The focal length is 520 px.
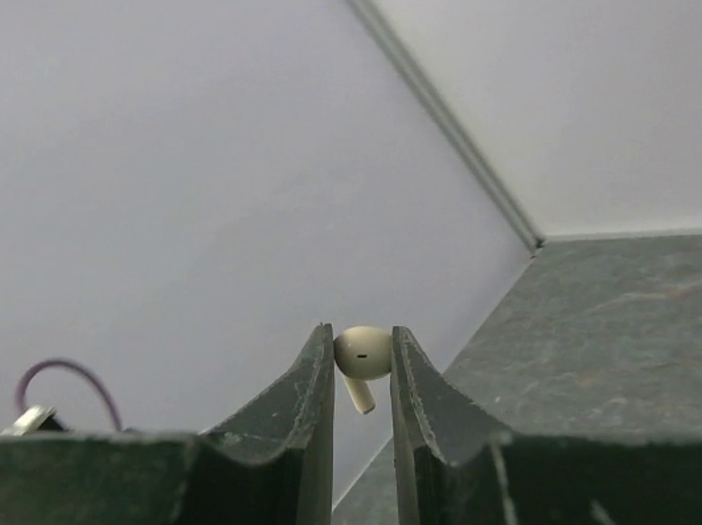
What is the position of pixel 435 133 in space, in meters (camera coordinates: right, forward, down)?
(0.152, 0.923, -0.231)

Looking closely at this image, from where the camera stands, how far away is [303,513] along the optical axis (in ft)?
0.192

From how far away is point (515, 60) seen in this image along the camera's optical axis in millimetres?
734

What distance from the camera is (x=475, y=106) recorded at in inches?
34.00

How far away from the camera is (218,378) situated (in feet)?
2.554

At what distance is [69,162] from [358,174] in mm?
421

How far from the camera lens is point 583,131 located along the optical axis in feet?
2.420

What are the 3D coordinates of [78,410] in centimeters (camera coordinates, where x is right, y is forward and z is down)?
(-36.4, 70.4, 19.8)

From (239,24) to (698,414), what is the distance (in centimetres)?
77.7

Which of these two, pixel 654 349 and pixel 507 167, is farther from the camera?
pixel 507 167

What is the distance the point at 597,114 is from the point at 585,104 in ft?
0.073

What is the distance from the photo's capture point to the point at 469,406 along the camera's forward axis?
0.292ft

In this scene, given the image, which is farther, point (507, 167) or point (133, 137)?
point (507, 167)

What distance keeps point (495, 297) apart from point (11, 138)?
765mm

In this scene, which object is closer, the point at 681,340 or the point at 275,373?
the point at 681,340

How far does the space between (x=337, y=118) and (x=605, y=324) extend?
0.512 meters

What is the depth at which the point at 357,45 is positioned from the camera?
862 millimetres

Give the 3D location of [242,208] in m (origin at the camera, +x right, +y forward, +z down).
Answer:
(-0.164, 0.792, -0.081)

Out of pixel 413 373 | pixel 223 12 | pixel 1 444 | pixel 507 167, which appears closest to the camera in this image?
pixel 1 444

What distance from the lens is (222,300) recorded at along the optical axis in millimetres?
781

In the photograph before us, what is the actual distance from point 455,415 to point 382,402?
2.710 feet

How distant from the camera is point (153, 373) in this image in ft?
2.437

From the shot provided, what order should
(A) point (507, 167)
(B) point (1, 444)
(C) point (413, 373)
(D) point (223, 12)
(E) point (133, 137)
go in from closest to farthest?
(B) point (1, 444), (C) point (413, 373), (E) point (133, 137), (D) point (223, 12), (A) point (507, 167)
